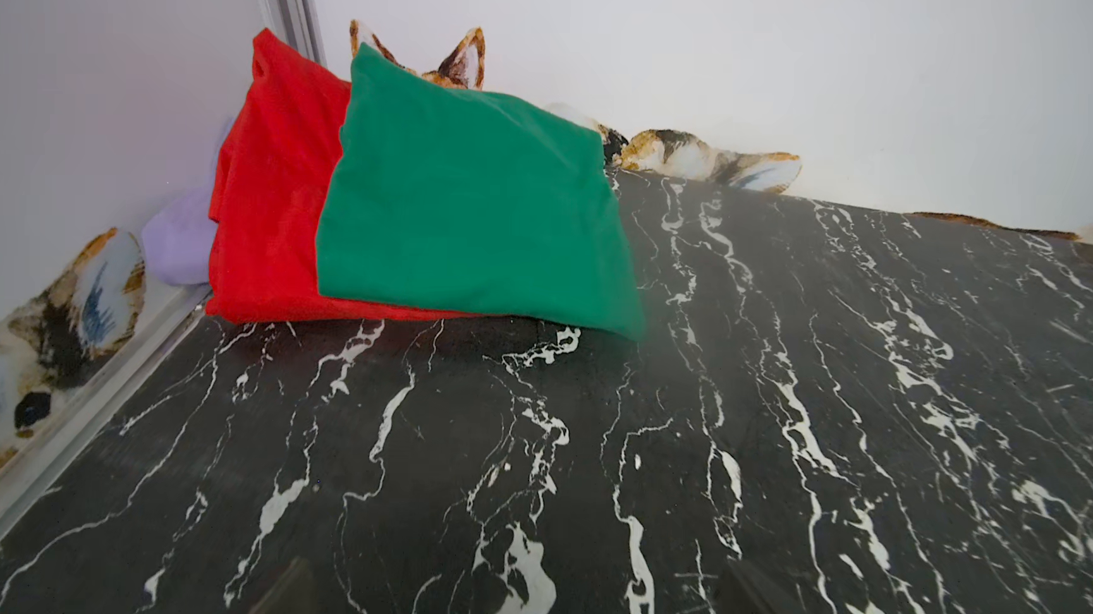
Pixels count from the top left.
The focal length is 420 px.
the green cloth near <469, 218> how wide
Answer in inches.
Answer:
8.2 inches
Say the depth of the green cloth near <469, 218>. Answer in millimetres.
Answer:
279 millimetres
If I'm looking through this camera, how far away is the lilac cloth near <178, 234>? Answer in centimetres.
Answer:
29.5 centimetres
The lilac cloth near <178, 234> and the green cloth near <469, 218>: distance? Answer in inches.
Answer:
8.1 inches
